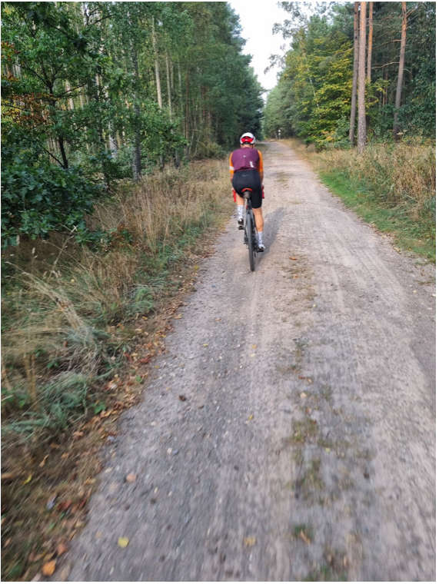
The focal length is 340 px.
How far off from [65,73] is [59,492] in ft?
25.6

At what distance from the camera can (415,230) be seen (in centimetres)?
702

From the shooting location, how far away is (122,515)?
7.33 feet

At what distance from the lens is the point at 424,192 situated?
25.6 feet

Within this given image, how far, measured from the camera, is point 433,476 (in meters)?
2.29

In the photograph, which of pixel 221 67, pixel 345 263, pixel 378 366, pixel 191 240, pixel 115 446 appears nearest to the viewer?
pixel 115 446

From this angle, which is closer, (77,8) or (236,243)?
(236,243)

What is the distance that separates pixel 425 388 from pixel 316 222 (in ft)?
19.9

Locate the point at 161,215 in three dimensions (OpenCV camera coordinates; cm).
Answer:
(-126, -167, 752)

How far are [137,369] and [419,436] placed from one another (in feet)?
8.77

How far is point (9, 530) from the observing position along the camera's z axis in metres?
2.15

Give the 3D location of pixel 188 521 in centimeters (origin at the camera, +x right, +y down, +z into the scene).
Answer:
(-19, 143, 215)

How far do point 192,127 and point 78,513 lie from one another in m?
25.7

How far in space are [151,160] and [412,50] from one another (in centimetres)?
2250

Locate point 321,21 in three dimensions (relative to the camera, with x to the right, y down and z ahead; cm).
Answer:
(857, -2264, 2886)

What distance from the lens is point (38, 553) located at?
2045 mm

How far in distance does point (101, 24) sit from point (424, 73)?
1876 centimetres

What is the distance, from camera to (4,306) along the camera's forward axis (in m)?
4.04

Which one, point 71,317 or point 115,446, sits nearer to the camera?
point 115,446

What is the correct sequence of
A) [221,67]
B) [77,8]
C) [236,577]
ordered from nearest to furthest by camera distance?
[236,577]
[77,8]
[221,67]

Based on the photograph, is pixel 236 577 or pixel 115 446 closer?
pixel 236 577

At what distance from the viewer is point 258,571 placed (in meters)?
1.86

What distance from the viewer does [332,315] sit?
4332 mm
